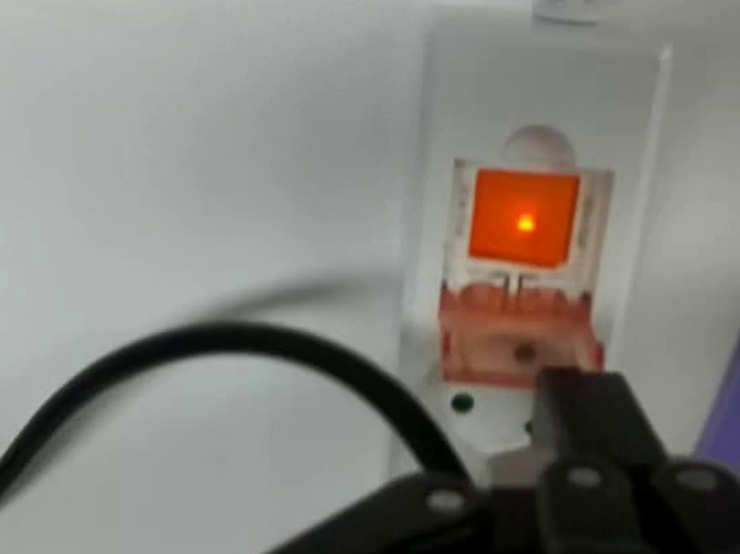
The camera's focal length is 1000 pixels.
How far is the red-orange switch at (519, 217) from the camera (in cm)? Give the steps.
Physical size: about 2.1 cm
Opposite edges: (473, 213), (573, 223)
Size in pixels = sqrt((573 - 473)^2 + (223 - 213)^2) = 100 px
Depth = focal length * physical size / size in pixels = 1000 * 2.1 / 100 = 21.0 cm
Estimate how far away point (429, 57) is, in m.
0.20
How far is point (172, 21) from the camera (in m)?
0.23
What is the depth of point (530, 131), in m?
0.20
